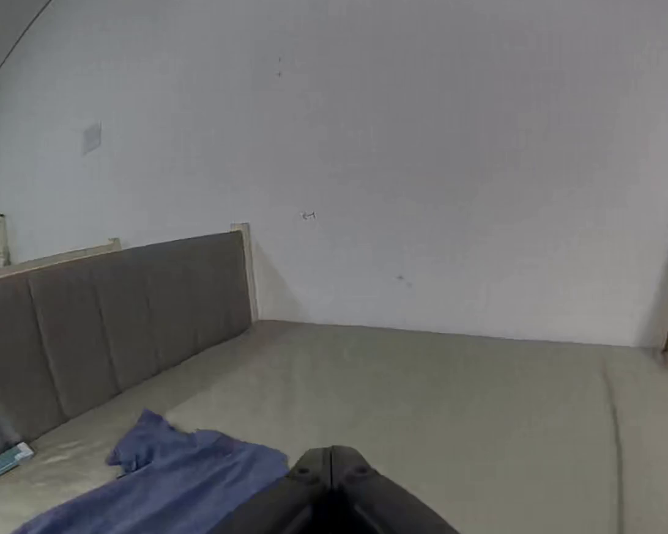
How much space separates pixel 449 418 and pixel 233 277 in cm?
87.9

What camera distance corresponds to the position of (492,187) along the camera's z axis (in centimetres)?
97.4

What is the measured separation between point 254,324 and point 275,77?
944 millimetres

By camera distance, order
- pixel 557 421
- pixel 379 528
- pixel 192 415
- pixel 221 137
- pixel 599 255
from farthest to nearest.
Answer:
pixel 221 137, pixel 599 255, pixel 192 415, pixel 557 421, pixel 379 528

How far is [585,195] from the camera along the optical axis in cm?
86.2

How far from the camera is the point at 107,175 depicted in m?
1.635

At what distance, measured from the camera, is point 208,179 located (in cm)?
136.7

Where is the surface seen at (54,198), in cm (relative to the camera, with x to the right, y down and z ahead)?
(-197.7, -55.8, 193.9)

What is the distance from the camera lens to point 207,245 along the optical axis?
109.2cm

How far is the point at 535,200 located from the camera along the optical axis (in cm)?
92.8

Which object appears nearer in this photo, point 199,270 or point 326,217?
point 199,270

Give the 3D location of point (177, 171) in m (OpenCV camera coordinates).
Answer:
(-0.696, -0.444, 1.430)

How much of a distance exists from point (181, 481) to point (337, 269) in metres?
0.880

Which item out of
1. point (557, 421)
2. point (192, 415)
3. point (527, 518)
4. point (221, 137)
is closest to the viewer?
point (527, 518)

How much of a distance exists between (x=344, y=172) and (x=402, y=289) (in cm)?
43.4

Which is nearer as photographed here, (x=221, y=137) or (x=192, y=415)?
(x=192, y=415)

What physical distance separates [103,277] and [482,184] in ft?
3.533

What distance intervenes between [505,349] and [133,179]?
1780 millimetres

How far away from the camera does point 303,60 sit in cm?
113.2

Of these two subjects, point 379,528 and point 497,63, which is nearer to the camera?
point 379,528

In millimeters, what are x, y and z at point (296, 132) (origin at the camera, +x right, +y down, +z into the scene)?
(-132, -483, 1189)

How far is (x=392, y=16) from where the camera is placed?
983 millimetres

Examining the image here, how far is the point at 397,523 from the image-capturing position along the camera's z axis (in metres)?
0.061
